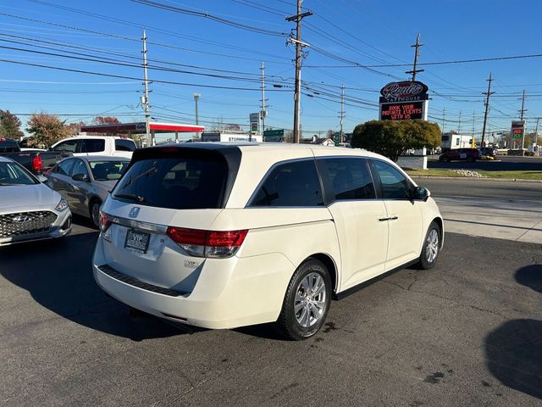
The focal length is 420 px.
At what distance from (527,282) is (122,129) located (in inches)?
2191

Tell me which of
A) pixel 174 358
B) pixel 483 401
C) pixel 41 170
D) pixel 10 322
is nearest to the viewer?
pixel 483 401

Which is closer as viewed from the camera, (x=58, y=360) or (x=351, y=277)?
(x=58, y=360)

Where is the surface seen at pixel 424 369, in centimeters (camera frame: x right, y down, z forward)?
(122, 131, 335)

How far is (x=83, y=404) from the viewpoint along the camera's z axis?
286 cm

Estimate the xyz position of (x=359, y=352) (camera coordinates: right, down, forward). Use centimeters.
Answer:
(75, 127, 361)

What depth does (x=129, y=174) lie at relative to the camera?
408 centimetres

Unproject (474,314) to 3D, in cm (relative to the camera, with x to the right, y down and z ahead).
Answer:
(213, 116, 443)

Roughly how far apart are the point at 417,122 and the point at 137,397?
30.3m

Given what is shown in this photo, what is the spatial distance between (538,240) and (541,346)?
4814 mm

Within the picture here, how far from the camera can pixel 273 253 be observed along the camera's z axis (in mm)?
3328

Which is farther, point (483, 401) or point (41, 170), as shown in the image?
point (41, 170)

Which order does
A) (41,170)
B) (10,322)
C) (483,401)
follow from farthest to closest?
(41,170) → (10,322) → (483,401)

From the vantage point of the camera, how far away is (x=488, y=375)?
3268 mm

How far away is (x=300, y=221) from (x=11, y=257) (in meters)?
5.17

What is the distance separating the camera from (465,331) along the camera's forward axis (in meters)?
4.02

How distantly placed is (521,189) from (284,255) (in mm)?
18207

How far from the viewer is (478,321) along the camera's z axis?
423cm

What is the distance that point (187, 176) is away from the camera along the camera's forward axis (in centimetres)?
352

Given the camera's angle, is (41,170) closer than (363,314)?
No

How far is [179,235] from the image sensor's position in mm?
3205

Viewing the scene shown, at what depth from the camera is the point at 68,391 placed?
3.02 m

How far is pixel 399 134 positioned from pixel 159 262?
28453 mm
